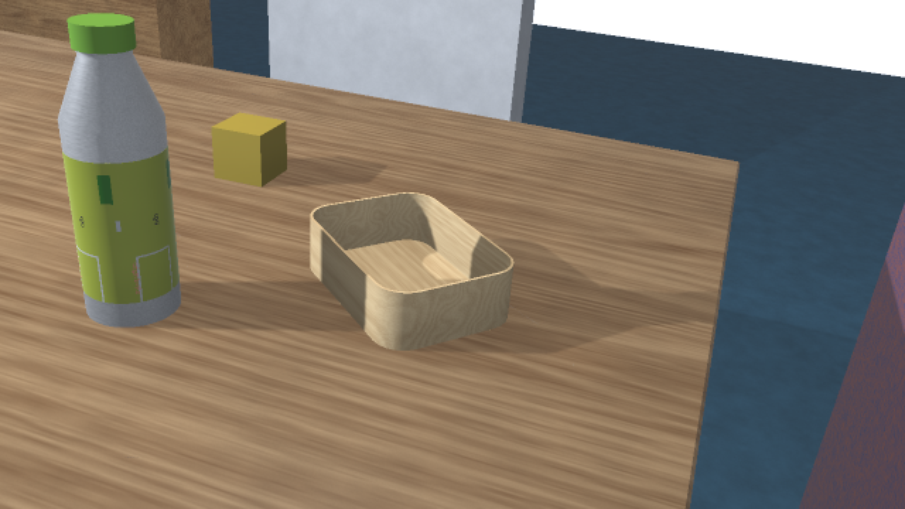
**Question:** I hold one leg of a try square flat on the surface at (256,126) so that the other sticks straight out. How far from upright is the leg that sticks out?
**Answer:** 0°

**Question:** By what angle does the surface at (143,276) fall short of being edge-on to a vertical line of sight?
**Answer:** 0°

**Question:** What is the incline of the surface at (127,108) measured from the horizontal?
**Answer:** 68°

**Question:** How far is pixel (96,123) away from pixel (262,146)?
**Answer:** 22.6 centimetres

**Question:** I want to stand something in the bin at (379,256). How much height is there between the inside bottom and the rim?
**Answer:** 3.5 centimetres

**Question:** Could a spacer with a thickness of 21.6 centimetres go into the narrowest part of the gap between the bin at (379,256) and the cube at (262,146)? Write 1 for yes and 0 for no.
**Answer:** 0

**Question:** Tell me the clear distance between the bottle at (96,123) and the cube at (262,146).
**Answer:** 15.8 centimetres

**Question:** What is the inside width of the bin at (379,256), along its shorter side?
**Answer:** 8.4 centimetres

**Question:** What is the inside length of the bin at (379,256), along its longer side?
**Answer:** 11.9 centimetres

